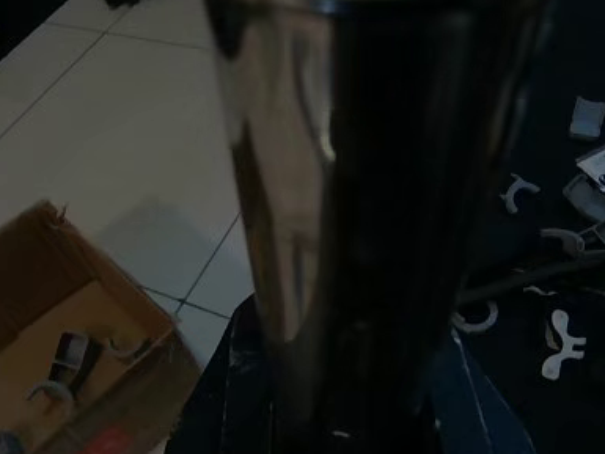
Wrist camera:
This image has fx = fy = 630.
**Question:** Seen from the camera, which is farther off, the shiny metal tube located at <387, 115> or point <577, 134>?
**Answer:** Point <577, 134> is further away.

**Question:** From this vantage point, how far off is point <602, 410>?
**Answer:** Approximately 63.9 cm.

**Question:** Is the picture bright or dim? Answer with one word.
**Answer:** Dim

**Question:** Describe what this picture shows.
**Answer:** A shiny metal cylinder fills the middle of a dark view, with an open cardboard box on the left, light floor tiles behind, and small grey and white pieces scattered over a dark surface on the right.

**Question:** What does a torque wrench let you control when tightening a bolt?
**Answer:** How much torque is applied

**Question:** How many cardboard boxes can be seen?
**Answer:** There is one cardboard box.

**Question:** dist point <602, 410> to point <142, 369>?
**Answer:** I'd say 46.5 cm.

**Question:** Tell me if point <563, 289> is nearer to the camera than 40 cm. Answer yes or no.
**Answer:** No.

